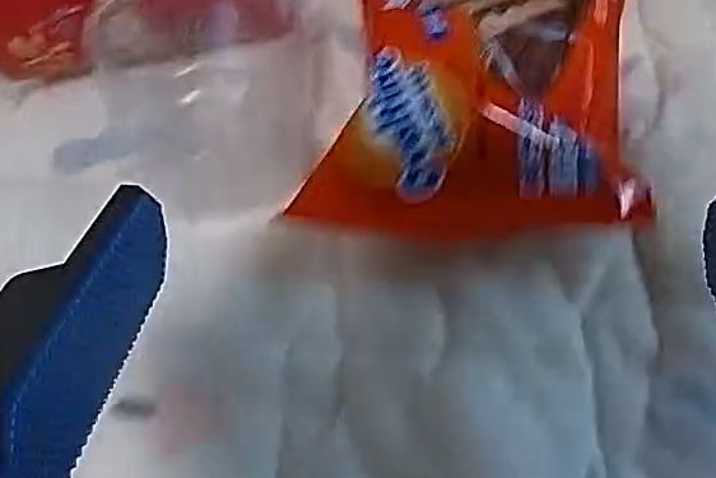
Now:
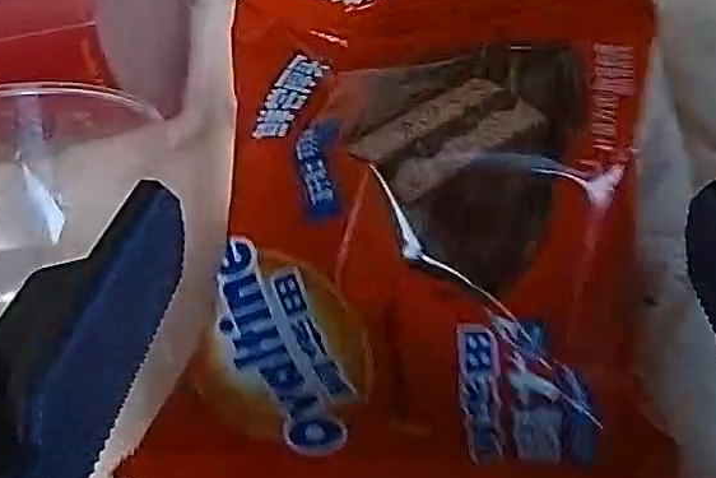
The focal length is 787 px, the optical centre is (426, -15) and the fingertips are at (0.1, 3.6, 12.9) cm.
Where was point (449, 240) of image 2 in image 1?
[509, 65]
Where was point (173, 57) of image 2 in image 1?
out of view
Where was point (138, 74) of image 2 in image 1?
out of view
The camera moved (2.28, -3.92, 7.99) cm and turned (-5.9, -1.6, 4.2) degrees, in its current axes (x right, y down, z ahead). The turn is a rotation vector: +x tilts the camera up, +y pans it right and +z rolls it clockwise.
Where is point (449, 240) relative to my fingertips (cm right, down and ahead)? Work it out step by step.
Match in image 1: (509, 65)
Lens distortion: small
Without the rotation = (509, 65) rotated by (5.9, 1.6, -4.2) degrees = (534, -23)
Shift in y = -23 - 240 = -263 px
Pixels from centre = -23 - (-15) = -8 px
Depth = (focal length × move down - pixels from centre × move ahead) / shift = (787 × (-3.92) - (-8) × 7.99) / (-263) = (-3085.04 - (-63.92)) / (-263) = -3021.12 / (-263) = 11.5 cm
Right of the camera ≈ 0.3 cm
Down from the camera ≈ 3.9 cm
From the fingertips = (right, down, depth) - fingertips = (0.3, 3.9, 11.5) - (0.1, 3.6, 12.9) = (0.2, 0.3, -1.4) cm
Is that point where the fingertips would close? yes
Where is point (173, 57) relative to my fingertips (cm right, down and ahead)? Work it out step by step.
Match in image 1: out of view, so can't triangulate
Depth by eye ≈ 18.0 cm
Right of the camera ≈ -6.0 cm
Down from the camera ≈ 1.7 cm
From the fingertips = (right, down, depth) - fingertips = (-6.0, 1.7, 18.0) - (0.1, 3.6, 12.9) = (-6.1, -1.9, 5.1) cm
Is that point where the fingertips would close? no
